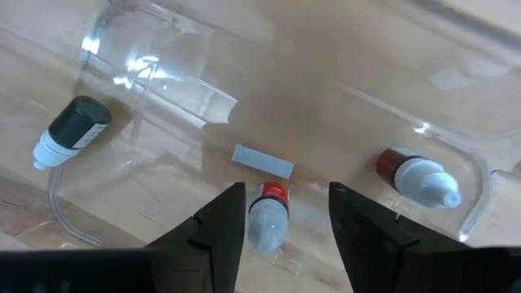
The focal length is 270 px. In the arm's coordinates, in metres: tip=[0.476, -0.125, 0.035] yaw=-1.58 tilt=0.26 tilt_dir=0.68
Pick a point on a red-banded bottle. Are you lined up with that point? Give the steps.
Red-banded bottle: at (269, 195)
Spot straight below the gripper: (295, 171)
Offset right in the picture ≈ -0.010 m
Offset up in the picture ≈ -0.005 m
Picture right, in the arm's axes = (cos(yaw), sin(yaw)) = (cos(-1.58), sin(-1.58)) = (-0.009, -1.000)
Picture up, in the arm's axes = (-sin(yaw), cos(yaw)) = (1.000, -0.009)
Move = offset right * picture right + offset up * picture up = -0.010 * (-0.009, -1.000) + (-0.005) * (1.000, -0.009) = (-0.005, 0.010) m
Target = tip + move = (0.476, -0.125) + (-0.005, 0.010) = (0.471, -0.115) m
Distance to move = sqrt((-0.005)^2 + 0.010^2) = 0.011 m
Lined up (within 0.02 m)? 0.011 < 0.02, so yes
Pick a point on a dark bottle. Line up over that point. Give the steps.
Dark bottle: at (69, 131)
Spot straight below the gripper: (295, 171)
Offset right in the picture ≈ -0.113 m
Offset up in the picture ≈ 0.022 m
Picture right, in the arm's axes = (cos(yaw), sin(yaw)) = (cos(-1.58), sin(-1.58)) = (-0.009, -1.000)
Picture up, in the arm's axes = (-sin(yaw), cos(yaw)) = (1.000, -0.009)
Move = offset right * picture right + offset up * picture up = -0.113 * (-0.009, -1.000) + 0.022 * (1.000, -0.009) = (0.023, 0.113) m
Target = tip + move = (0.476, -0.125) + (0.023, 0.113) = (0.499, -0.012) m
Distance to move = sqrt(0.023^2 + 0.113^2) = 0.115 m
Lined up before moving (within 0.02 m)? 0.115 >= 0.02, so no
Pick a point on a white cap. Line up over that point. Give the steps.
White cap: at (268, 213)
Spot straight below the gripper: (295, 171)
Offset right in the picture ≈ -0.009 m
Offset up in the picture ≈ -0.008 m
Picture right, in the arm's axes = (cos(yaw), sin(yaw)) = (cos(-1.58), sin(-1.58)) = (-0.009, -1.000)
Picture up, in the arm's axes = (-sin(yaw), cos(yaw)) = (1.000, -0.009)
Move = offset right * picture right + offset up * picture up = -0.009 * (-0.009, -1.000) + (-0.008) * (1.000, -0.009) = (-0.008, 0.009) m
Target = tip + move = (0.476, -0.125) + (-0.008, 0.009) = (0.468, -0.116) m
Distance to move = sqrt((-0.008)^2 + 0.009^2) = 0.012 m
Lined up before moving (within 0.02 m)? 0.012 < 0.02, so yes
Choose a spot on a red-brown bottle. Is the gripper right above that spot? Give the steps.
Red-brown bottle: at (415, 174)
Spot straight below the gripper: (295, 171)
Offset right in the picture ≈ 0.048 m
Offset up in the picture ≈ 0.009 m
Picture right, in the arm's axes = (cos(yaw), sin(yaw)) = (cos(-1.58), sin(-1.58)) = (-0.009, -1.000)
Picture up, in the arm's axes = (-sin(yaw), cos(yaw)) = (1.000, -0.009)
Move = offset right * picture right + offset up * picture up = 0.048 * (-0.009, -1.000) + 0.009 * (1.000, -0.009) = (0.009, -0.048) m
Target = tip + move = (0.476, -0.125) + (0.009, -0.048) = (0.485, -0.173) m
Distance to move = sqrt(0.009^2 + (-0.048)^2) = 0.049 m
Lined up (within 0.02 m)? 0.049 >= 0.02, so no
